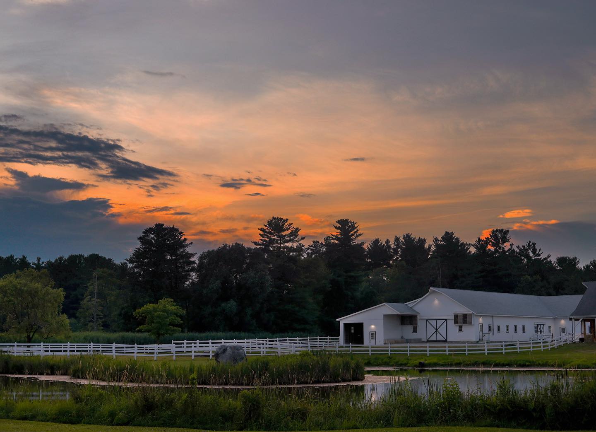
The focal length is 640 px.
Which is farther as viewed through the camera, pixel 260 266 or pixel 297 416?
pixel 260 266

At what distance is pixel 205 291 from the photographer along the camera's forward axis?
251ft

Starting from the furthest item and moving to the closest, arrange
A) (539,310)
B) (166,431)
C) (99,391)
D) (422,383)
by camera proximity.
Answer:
(539,310)
(422,383)
(99,391)
(166,431)

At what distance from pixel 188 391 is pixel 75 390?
378 cm

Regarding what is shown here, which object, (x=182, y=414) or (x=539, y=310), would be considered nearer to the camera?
(x=182, y=414)

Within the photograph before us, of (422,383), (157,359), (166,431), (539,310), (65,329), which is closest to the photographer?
(166,431)

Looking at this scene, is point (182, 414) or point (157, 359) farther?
point (157, 359)

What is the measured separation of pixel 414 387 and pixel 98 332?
50.3 meters

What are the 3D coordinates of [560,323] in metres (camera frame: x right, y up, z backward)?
(28.91, -11.82, -70.81)

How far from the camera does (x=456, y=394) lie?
1791 cm

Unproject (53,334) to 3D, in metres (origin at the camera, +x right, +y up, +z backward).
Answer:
(-20.94, -10.14, -55.03)

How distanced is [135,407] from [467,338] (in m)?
45.8

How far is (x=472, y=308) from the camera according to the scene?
194ft

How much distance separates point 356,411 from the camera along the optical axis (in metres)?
18.0

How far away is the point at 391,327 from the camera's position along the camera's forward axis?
2419 inches

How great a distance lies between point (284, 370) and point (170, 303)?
27690mm

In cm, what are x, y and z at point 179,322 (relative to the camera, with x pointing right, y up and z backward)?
(-990, -888, -5362)

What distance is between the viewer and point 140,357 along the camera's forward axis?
4531 centimetres

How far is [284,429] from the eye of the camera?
55.9 ft

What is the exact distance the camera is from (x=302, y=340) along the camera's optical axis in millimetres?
65375

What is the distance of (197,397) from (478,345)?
3311 centimetres

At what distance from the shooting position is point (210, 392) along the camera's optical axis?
80.7 ft

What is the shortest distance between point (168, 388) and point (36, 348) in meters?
32.8
